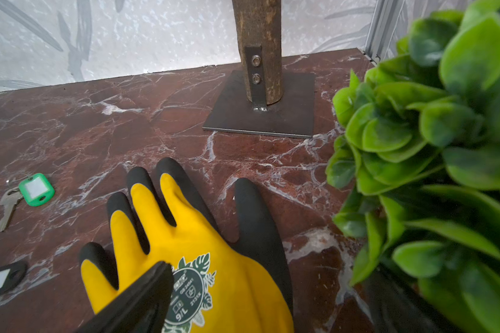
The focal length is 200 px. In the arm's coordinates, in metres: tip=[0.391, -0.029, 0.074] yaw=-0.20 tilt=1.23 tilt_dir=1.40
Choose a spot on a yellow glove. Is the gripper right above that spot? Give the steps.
Yellow glove: at (204, 232)
Spot straight below the gripper: (273, 290)
Gap right in the picture: about -0.049 m
Gap up in the picture: about 0.034 m
Picture right, in the arm's axes = (cos(yaw), sin(yaw)) = (cos(-0.20), sin(-0.20)) = (0.980, -0.199)
Picture up, in the arm's axes = (-sin(yaw), cos(yaw)) = (0.199, 0.980)
Move = gap right * picture right + gap up * picture up = -0.049 * (0.980, -0.199) + 0.034 * (0.199, 0.980) = (-0.041, 0.043) m
Target = tip + move = (0.391, -0.029) + (-0.041, 0.043) = (0.350, 0.014) m
Distance to move = sqrt((-0.041)^2 + 0.043^2) = 0.059 m
Lined up (within 0.02 m)? 0.059 >= 0.02, so no
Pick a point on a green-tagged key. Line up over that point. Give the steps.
Green-tagged key: at (36, 189)
Spot straight below the gripper: (273, 290)
Gap right in the picture: about -0.255 m
Gap up in the picture: about 0.093 m
Picture right, in the arm's axes = (cos(yaw), sin(yaw)) = (cos(-0.20), sin(-0.20)) = (0.980, -0.199)
Picture up, in the arm's axes = (-sin(yaw), cos(yaw)) = (0.199, 0.980)
Move = gap right * picture right + gap up * picture up = -0.255 * (0.980, -0.199) + 0.093 * (0.199, 0.980) = (-0.231, 0.142) m
Target = tip + move = (0.391, -0.029) + (-0.231, 0.142) = (0.160, 0.113) m
Distance to move = sqrt((-0.231)^2 + 0.142^2) = 0.271 m
Lined up before moving (within 0.02 m)? 0.271 >= 0.02, so no
